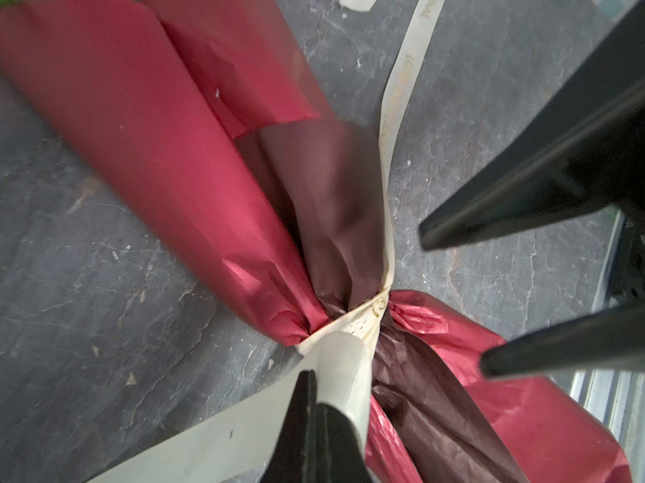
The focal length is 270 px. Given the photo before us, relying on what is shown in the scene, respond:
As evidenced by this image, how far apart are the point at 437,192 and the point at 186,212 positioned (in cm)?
19.9

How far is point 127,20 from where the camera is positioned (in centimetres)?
11.6

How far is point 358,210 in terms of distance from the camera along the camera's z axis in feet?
0.445

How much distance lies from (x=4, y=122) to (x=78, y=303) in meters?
0.111

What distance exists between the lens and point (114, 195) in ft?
0.535

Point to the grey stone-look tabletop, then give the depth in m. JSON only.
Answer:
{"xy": [30, 272], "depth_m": 0.145}

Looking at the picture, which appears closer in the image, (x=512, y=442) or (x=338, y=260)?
(x=338, y=260)

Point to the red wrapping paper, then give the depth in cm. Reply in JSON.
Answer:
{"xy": [159, 167], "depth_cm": 12.2}

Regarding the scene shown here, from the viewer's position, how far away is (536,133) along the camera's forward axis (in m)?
0.071

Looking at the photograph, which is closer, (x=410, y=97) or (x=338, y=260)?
(x=338, y=260)

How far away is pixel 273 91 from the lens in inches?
4.95

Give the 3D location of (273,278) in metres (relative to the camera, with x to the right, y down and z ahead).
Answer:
(-0.025, 0.017, 0.137)

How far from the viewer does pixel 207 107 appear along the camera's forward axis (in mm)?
127

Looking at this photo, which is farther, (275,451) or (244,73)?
(244,73)

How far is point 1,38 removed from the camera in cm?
11.8

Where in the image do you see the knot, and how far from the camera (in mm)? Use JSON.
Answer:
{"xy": [369, 311], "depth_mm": 143}

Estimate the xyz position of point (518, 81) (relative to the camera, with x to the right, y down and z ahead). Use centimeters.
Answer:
(21.6, -16.5, 29.7)

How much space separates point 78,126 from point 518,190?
0.598 feet

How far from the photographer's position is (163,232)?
5.47 inches

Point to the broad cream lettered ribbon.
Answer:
(343, 359)

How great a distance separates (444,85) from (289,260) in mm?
240
